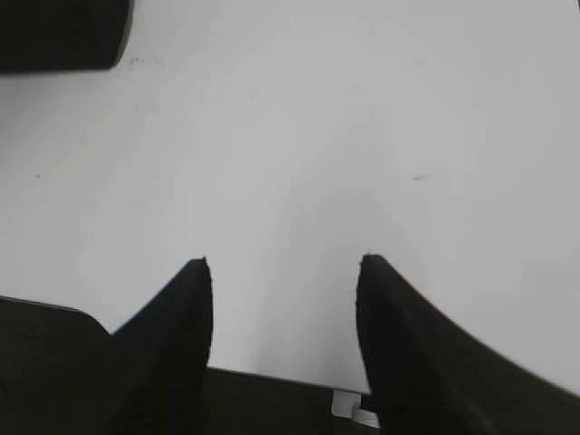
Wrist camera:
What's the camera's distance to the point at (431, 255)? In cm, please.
34.1 centimeters.

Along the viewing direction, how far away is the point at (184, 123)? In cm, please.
38.8 centimeters.

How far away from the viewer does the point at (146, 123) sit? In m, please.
0.387 meters.

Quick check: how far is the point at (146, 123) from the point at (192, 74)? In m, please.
0.066 meters.

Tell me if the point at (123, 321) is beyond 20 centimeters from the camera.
Yep.

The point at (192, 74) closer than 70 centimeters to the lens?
Yep.

